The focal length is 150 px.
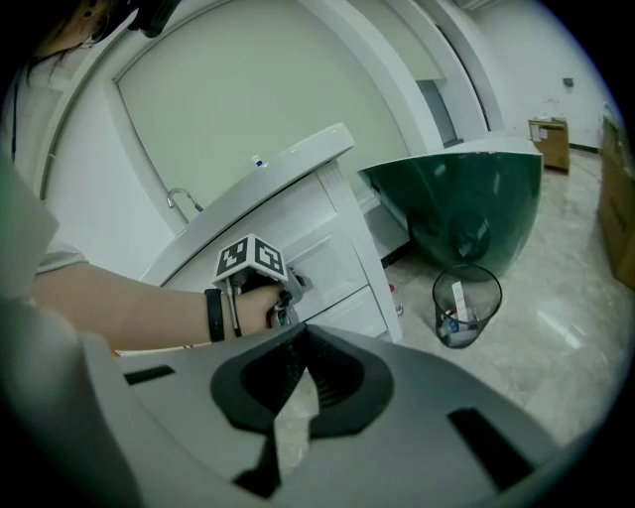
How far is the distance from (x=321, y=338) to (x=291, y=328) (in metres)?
0.024

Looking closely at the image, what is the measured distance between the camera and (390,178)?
358 mm

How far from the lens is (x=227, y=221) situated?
0.742 feet

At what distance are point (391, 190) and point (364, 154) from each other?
0.520 metres

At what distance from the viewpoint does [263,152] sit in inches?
26.54

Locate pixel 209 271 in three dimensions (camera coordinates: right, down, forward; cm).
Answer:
(-22.3, 3.7, 28.4)

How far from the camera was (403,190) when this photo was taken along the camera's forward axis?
0.375 m

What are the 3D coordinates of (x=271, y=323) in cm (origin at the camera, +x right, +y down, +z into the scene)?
(-5.8, 9.5, 19.1)

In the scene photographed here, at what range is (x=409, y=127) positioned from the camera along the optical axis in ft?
2.179

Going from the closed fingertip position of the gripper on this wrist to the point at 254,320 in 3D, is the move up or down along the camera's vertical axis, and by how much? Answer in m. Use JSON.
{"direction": "down", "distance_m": 0.032}

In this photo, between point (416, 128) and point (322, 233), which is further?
point (416, 128)

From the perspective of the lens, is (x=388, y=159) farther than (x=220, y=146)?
Yes

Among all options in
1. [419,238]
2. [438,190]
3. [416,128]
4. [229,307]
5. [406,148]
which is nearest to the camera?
[229,307]

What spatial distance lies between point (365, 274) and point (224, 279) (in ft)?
1.025

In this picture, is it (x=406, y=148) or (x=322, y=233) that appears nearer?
(x=322, y=233)

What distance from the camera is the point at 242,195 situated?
0.216m

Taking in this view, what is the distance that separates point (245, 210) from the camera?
0.743ft

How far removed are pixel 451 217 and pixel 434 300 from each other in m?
0.259

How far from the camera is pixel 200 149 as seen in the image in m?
0.593

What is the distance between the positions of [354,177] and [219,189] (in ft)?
2.504

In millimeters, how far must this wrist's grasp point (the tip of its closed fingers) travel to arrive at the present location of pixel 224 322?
119

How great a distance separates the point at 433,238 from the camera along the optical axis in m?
0.479

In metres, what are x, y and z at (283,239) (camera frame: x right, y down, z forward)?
(-0.060, -0.029, 0.292)

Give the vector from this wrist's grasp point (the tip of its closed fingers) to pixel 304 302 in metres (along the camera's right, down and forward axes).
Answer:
(-0.017, 0.065, 0.252)

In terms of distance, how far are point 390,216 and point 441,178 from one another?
583mm

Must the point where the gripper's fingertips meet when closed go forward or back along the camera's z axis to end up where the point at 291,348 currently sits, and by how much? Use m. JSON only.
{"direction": "back", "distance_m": 0.021}

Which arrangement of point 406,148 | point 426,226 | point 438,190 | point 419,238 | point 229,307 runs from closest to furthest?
point 229,307
point 438,190
point 426,226
point 419,238
point 406,148
